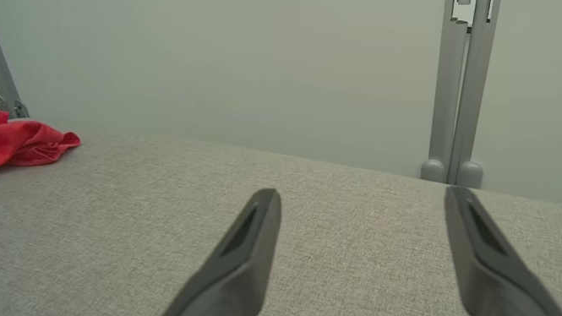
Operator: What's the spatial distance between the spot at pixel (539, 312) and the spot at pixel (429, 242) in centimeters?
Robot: 23 centimeters
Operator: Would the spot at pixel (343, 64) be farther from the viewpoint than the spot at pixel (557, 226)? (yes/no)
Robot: Yes
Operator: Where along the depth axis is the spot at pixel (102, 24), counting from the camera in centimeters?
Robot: 78 centimeters
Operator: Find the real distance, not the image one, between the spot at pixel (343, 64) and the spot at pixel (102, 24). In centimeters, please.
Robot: 44 centimeters
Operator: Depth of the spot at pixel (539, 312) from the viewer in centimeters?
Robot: 7 centimeters
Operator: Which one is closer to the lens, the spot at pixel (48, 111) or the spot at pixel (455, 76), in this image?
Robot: The spot at pixel (455, 76)
